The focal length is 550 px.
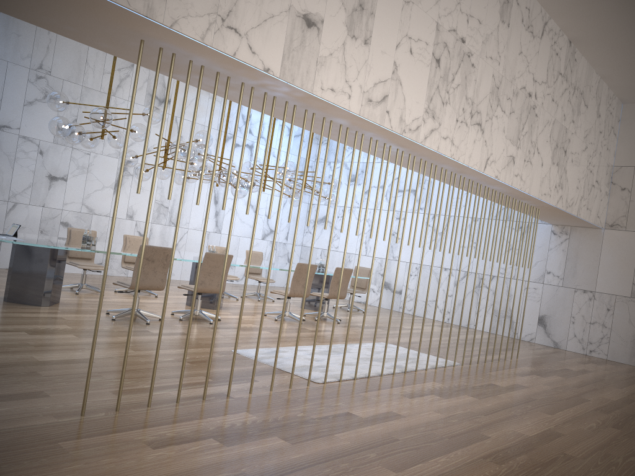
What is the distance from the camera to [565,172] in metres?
8.84

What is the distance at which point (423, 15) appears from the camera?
17.8ft

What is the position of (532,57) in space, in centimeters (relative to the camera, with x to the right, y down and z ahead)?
(292, -245, 745)

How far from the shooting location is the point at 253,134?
47.1 ft

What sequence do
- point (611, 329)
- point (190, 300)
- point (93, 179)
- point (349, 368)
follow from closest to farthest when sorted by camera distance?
point (349, 368)
point (190, 300)
point (611, 329)
point (93, 179)

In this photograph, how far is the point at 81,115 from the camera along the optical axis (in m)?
11.0

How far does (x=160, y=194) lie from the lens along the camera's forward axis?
41.0 feet

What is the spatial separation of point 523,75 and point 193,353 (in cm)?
547

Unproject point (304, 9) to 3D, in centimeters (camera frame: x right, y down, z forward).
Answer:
(-10, -175, 422)

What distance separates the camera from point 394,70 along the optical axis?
5.16m

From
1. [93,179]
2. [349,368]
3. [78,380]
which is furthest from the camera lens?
[93,179]

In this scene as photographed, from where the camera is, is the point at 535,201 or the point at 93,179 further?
the point at 93,179

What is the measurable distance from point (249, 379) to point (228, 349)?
1.18 m

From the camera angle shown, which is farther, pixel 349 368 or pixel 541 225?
pixel 541 225

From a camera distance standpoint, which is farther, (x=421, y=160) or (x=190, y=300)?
(x=190, y=300)

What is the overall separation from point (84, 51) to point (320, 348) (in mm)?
7923

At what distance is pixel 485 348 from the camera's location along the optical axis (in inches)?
376

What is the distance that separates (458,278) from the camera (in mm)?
7110

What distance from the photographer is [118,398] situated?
370cm

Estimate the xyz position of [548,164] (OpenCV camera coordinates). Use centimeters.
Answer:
(347, -111, 827)

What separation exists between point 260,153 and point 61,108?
7.32 m

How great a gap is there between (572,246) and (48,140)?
10560 millimetres

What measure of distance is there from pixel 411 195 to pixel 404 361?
24.4 ft
